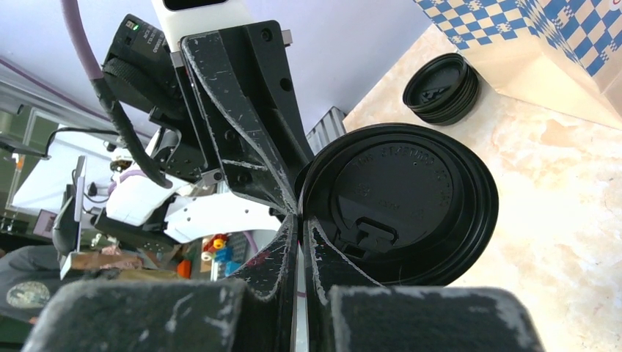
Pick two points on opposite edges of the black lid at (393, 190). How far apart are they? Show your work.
Real span ~ 9.0 cm
Endpoints: (334, 141), (475, 259)
Span in pixels = sqrt((475 - 334)**2 + (259 - 141)**2) = 184 px
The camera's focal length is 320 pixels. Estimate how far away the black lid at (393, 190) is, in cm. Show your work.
Distance = focal length * real span / span in pixels = 320 * 9.0 / 184 = 15.7 cm
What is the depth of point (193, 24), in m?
0.192
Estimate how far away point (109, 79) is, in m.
0.252
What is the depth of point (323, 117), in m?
0.744
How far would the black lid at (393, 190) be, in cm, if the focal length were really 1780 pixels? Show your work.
Distance = focal length * real span / span in pixels = 1780 * 9.0 / 184 = 87.1 cm
